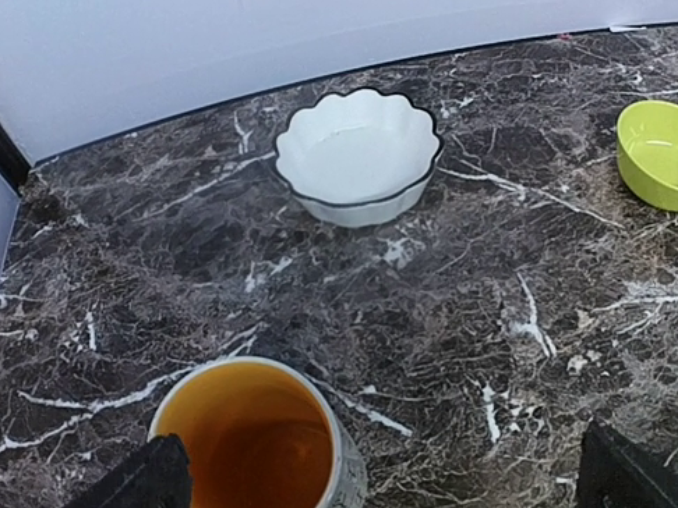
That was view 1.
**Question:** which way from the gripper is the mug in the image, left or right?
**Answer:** left

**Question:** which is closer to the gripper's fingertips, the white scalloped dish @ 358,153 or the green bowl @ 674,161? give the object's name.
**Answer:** white scalloped dish

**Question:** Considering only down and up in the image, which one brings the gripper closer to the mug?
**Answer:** down

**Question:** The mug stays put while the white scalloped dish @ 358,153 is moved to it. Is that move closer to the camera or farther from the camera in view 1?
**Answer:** closer

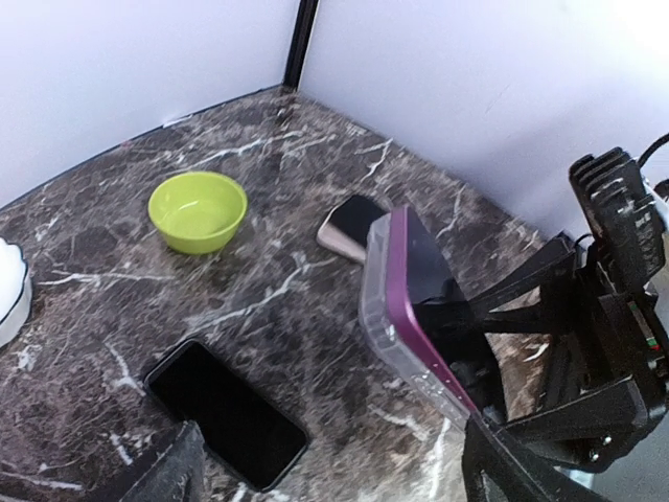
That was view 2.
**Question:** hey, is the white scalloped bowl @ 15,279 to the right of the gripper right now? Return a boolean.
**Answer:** false

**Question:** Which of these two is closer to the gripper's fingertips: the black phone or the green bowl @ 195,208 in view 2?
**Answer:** black phone

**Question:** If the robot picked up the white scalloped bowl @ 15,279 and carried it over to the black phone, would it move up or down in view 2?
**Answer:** down

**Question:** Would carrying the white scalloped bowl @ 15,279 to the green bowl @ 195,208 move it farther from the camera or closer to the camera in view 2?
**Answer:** farther

